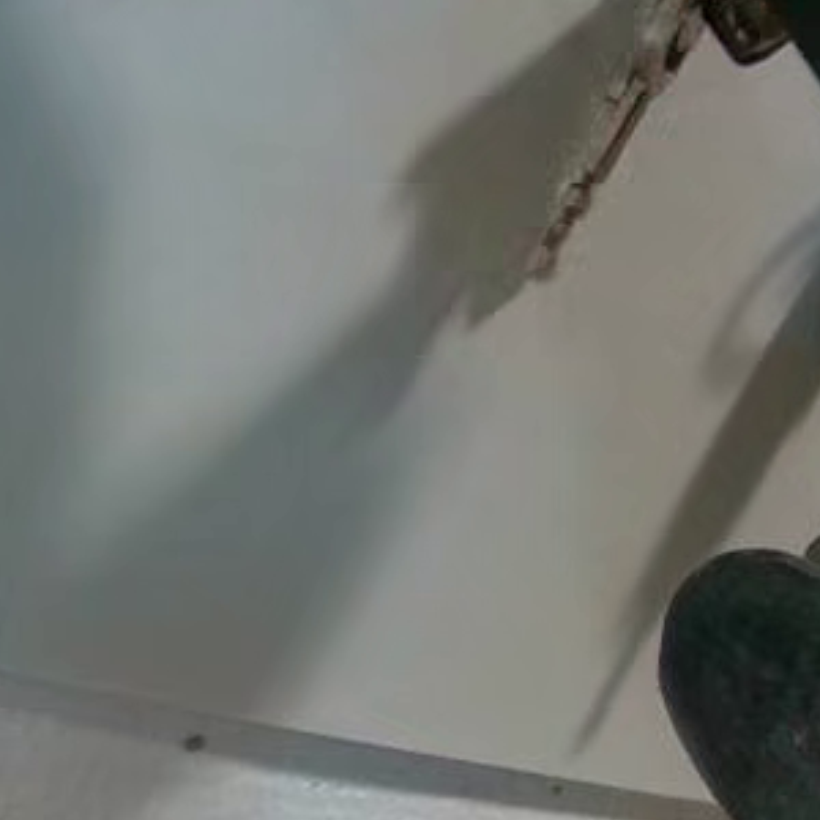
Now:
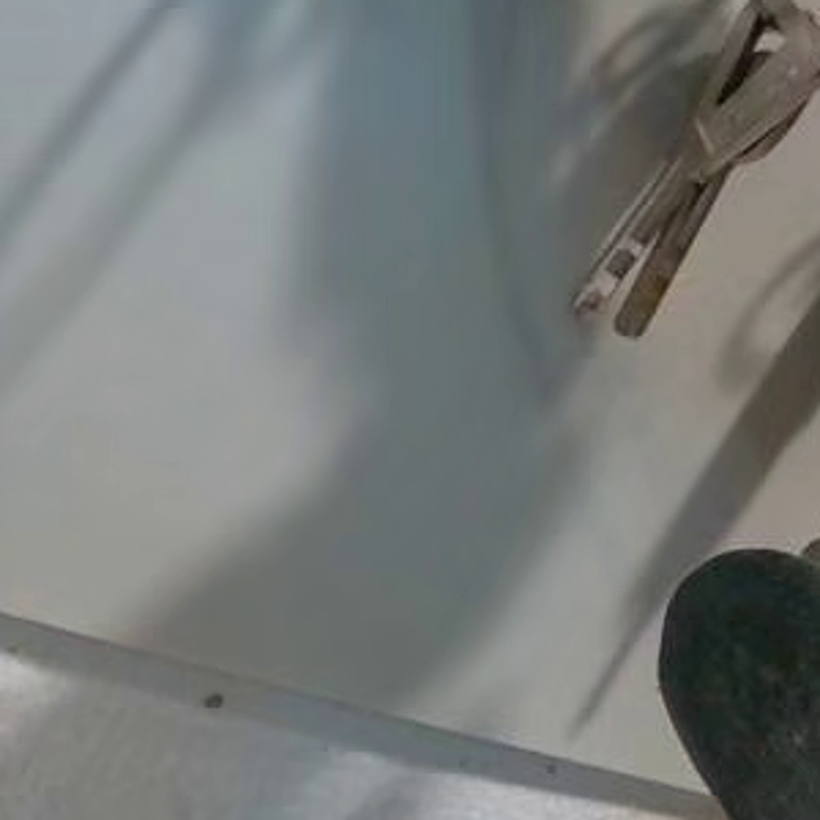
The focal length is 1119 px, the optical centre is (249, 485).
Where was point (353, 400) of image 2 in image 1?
[321, 419]
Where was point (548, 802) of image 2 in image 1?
out of view
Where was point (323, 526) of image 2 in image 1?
[298, 553]
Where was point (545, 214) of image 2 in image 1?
[513, 210]
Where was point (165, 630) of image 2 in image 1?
[136, 672]
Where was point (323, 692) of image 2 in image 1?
[310, 727]
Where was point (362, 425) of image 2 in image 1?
[331, 444]
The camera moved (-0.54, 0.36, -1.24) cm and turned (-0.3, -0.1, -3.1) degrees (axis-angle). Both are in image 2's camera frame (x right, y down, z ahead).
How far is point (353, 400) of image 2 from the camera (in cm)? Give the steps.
Match in image 1: (321, 419)
Lens distortion: small
With the camera's turn undone = (321, 419) rotated by (0.3, 0.1, 3.1) degrees = (327, 417)
Parallax in x = 327 - 353 = -26 px
Pixels from centre = 327 - 249 = 78 px
Depth = (focal length × move right - pixels from centre × move ahead) / parallax = (1119 × (-0.54) - 78 × (-1.24)) / (-26) = (-604.26 - (-96.72)) / (-26) = -507.54 / (-26) = 19.5 cm
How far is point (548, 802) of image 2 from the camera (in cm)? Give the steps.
Match in image 1: out of view, so can't triangulate
Estimated depth ≈ 26.1 cm
